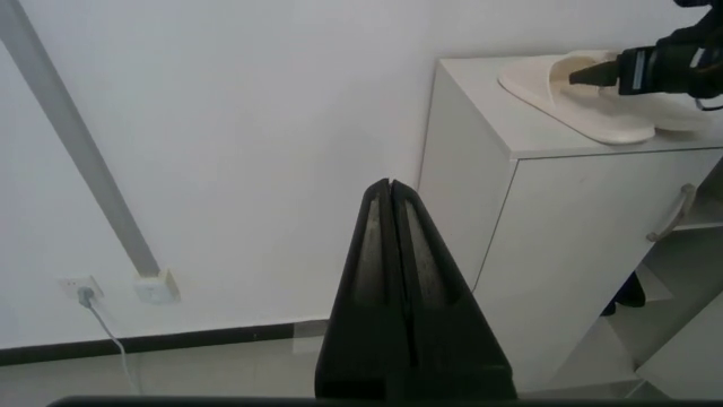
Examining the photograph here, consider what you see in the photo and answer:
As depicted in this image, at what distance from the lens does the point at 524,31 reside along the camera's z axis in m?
0.499

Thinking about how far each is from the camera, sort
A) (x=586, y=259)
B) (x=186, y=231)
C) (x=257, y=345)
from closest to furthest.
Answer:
(x=586, y=259), (x=186, y=231), (x=257, y=345)

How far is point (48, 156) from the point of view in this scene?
50.8 cm

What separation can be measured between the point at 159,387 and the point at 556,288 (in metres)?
0.805

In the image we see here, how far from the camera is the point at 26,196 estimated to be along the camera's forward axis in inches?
21.35

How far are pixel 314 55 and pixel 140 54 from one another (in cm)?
21.4

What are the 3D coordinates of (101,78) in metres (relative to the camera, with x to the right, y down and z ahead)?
(-0.327, -0.163, 0.458)

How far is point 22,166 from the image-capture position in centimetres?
51.3

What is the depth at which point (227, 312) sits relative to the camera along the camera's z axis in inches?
30.54

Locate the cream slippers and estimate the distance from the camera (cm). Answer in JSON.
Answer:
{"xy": [576, 102], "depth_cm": 34.2}

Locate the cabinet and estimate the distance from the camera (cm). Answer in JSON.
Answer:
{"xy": [566, 226], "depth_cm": 36.7}

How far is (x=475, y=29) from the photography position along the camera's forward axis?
488mm

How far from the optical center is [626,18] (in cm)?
50.9

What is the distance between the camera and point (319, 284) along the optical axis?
76.0cm

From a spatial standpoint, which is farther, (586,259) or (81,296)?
(81,296)

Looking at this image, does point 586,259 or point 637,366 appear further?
point 637,366

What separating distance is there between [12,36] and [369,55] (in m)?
0.418

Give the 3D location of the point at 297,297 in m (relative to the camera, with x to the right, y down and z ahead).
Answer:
(-0.131, 0.192, 0.777)

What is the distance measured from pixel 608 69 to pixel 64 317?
0.962 m
